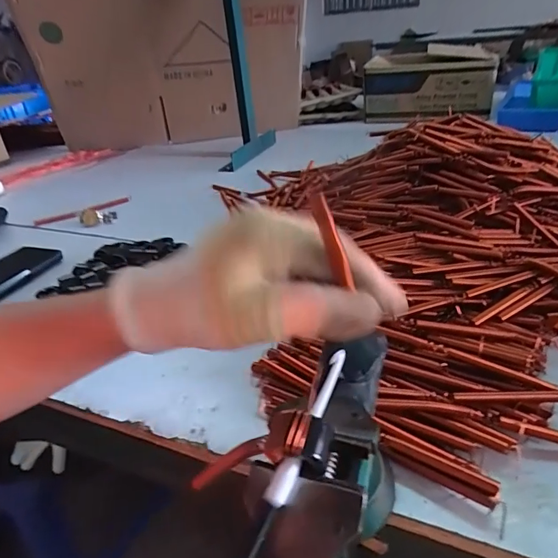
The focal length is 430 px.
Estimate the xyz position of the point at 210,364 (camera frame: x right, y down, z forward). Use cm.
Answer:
(-5.9, 7.4, 37.3)

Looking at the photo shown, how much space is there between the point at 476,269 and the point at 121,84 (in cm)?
98.2

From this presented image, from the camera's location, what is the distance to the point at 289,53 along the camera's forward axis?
98.7cm

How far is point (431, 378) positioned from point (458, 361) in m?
0.029

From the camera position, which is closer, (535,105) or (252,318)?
(252,318)

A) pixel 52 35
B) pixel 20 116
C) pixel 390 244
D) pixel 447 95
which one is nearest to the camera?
pixel 390 244

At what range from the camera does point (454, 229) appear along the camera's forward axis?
442 millimetres

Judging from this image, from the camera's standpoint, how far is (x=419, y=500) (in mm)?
262

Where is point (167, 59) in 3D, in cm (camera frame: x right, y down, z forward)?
(-25.2, -49.9, 98.7)

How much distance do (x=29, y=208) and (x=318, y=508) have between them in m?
0.987

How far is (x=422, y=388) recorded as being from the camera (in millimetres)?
310

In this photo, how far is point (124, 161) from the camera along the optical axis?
1.044 meters

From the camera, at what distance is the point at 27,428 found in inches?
25.85

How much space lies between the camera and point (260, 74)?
102.2 cm

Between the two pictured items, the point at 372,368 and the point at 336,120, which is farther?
the point at 336,120

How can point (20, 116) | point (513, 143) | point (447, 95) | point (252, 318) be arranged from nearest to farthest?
point (252, 318)
point (513, 143)
point (447, 95)
point (20, 116)

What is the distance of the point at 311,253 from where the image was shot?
0.217 m

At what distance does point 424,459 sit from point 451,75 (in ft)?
3.412

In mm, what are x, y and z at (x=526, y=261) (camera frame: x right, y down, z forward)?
(233, -16, 408)

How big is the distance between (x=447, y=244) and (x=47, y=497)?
78.3cm

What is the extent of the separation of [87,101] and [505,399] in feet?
3.828

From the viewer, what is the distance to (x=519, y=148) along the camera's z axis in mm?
509

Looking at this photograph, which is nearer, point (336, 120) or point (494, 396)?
point (494, 396)
